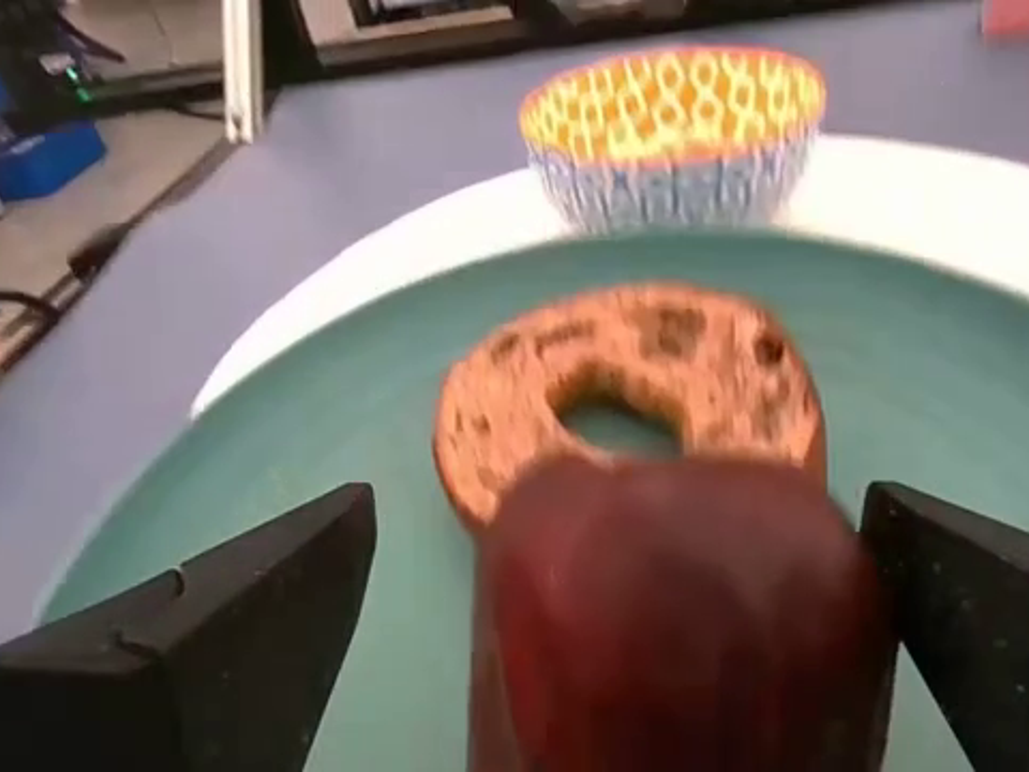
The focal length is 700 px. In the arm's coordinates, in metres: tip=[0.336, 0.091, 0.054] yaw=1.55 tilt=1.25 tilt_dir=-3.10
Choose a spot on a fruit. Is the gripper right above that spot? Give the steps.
Fruit: pixel (676, 612)
Spot straight below the gripper: (619, 506)
Error right in the image ≈ 0.006 m
Error up in the image ≈ -0.025 m
Image right, in the arm's axes = (cos(yaw), sin(yaw)) = (cos(1.55), sin(1.55)) = (0.021, 1.000)
Image up, in the arm's axes = (-sin(yaw), cos(yaw)) = (-1.000, 0.021)
Move = error right * image right + error up * image up = 0.006 * (0.021, 1.000) + (-0.025) * (-1.000, 0.021) = (0.025, 0.005) m
Target = tip + move = (0.336, 0.091) + (0.025, 0.005) = (0.361, 0.096) m
Distance to move = sqrt(0.025^2 + 0.005^2) = 0.025 m
Lined up (within 0.02 m)? 0.025 >= 0.02, so no
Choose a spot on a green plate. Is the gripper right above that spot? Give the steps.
Green plate: pixel (393, 612)
Spot straight below the gripper: (619, 506)
Error right in the image ≈ -0.059 m
Error up in the image ≈ 0.022 m, after correcting for the viewing angle (in raw pixels, the point is below the landing spot)
Image right, in the arm's axes = (cos(yaw), sin(yaw)) = (cos(1.55), sin(1.55)) = (0.021, 1.000)
Image up, in the arm's axes = (-sin(yaw), cos(yaw)) = (-1.000, 0.021)
Move = error right * image right + error up * image up = -0.059 * (0.021, 1.000) + 0.022 * (-1.000, 0.021) = (-0.023, -0.059) m
Target = tip + move = (0.336, 0.091) + (-0.023, -0.059) = (0.313, 0.032) m
Distance to move = sqrt((-0.023)^2 + (-0.059)^2) = 0.063 m
Lined up (within 0.02 m)? 0.063 >= 0.02, so no
